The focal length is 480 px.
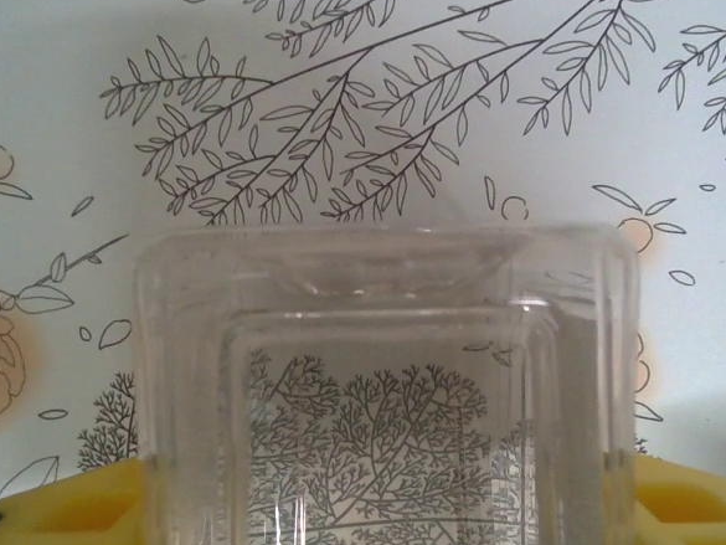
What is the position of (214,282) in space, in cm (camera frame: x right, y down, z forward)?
(-3.2, 0.2, 10.3)

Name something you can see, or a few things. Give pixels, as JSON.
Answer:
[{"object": "clear bottle", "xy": [382, 404]}]

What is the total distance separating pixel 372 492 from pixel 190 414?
1.69 inches

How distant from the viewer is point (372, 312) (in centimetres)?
10.4

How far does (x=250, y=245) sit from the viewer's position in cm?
10.3

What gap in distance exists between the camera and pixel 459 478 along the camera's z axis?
0.105m

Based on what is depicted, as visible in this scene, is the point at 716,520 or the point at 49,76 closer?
the point at 716,520

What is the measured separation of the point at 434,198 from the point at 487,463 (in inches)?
2.32

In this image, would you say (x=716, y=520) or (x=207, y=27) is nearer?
(x=716, y=520)

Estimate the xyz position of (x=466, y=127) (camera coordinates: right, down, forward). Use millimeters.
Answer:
(22, -31, 103)

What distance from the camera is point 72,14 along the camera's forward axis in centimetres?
10.3

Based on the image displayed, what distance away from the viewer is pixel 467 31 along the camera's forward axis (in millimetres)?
102

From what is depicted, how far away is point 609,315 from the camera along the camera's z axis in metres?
0.101

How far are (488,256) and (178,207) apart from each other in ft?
0.220

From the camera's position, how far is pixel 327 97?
0.103m

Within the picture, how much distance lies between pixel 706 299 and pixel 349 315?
0.257 ft

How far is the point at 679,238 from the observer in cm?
10.3
